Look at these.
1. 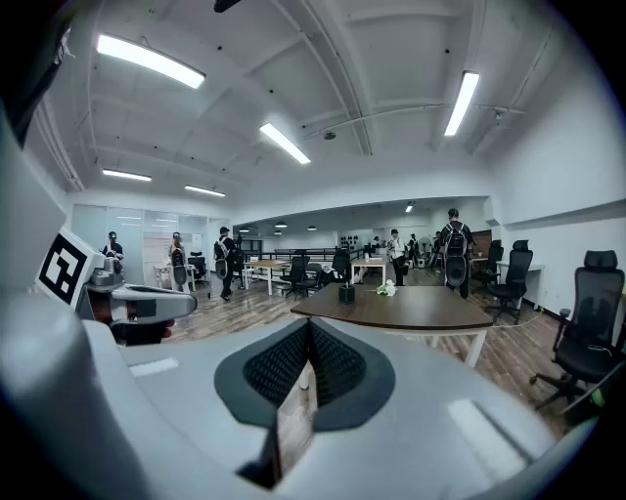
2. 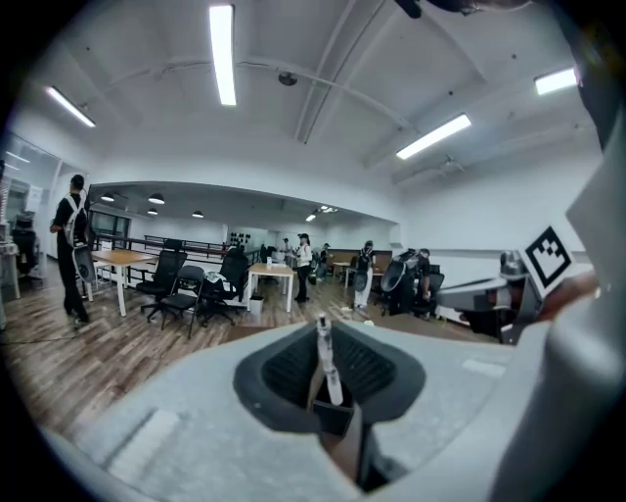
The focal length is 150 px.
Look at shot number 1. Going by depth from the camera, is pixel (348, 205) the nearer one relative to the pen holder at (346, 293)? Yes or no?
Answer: no
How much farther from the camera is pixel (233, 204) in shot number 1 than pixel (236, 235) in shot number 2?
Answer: 1.15 m
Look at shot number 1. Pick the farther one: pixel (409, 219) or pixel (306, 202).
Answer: pixel (409, 219)
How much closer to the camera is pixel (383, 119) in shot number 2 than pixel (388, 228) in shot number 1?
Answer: 3.29 m
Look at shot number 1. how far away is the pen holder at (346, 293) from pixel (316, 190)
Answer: approx. 3.33 m
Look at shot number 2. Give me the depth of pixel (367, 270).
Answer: approx. 3.11 m
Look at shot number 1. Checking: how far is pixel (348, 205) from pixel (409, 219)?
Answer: approx. 3.02 m
